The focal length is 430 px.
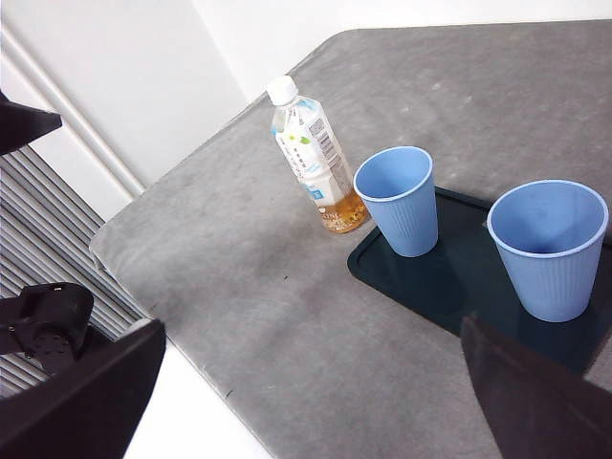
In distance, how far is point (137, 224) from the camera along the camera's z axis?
31.49 inches

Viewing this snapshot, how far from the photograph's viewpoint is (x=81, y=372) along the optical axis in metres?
0.090

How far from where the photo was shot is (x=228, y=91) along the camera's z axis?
1418 millimetres

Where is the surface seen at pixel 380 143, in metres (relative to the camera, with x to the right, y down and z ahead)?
(0.104, -0.131, 0.673)

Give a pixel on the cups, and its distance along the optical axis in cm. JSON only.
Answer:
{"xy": [399, 200], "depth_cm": 42.0}

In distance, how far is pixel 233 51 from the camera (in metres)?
1.324

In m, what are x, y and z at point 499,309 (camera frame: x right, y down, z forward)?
(0.177, 0.078, 0.412)

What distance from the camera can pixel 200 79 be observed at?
1338 millimetres

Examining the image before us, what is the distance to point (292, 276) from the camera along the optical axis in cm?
55.2

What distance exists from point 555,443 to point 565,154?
515mm

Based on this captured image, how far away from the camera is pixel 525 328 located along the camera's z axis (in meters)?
0.391

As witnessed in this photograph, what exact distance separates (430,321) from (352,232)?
0.559 ft

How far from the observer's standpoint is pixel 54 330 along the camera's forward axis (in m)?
0.458

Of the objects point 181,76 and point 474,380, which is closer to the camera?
point 474,380

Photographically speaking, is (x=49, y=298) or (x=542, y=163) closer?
(x=49, y=298)

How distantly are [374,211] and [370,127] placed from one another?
30.6 centimetres

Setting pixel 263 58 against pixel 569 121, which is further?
pixel 263 58

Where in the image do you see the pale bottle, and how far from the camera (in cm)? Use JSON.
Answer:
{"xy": [315, 158], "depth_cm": 49.5}

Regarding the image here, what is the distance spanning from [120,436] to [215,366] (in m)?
0.422
